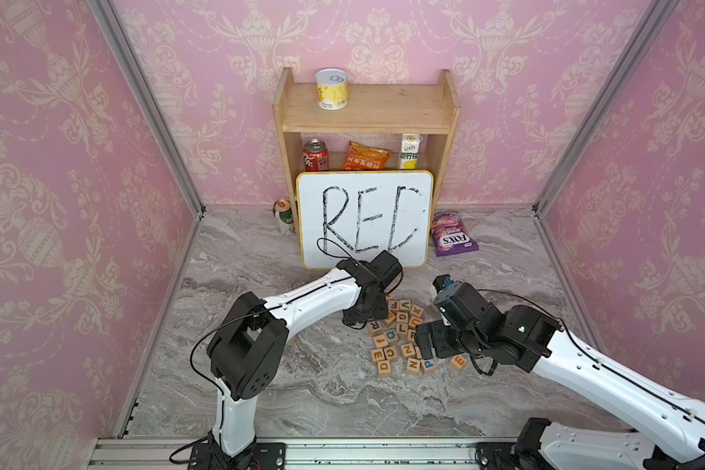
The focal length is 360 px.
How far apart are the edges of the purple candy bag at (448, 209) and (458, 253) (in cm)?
15.4
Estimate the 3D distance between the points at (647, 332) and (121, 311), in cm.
123.7
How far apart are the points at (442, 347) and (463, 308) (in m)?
0.142
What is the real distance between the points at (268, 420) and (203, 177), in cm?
77.3
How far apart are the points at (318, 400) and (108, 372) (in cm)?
48.7
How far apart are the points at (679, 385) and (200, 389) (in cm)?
106.2
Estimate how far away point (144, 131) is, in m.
0.964
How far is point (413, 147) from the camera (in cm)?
90.2
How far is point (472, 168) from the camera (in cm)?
113.6
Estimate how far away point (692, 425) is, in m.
0.406
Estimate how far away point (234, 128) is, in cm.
102.7
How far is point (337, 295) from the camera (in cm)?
59.3
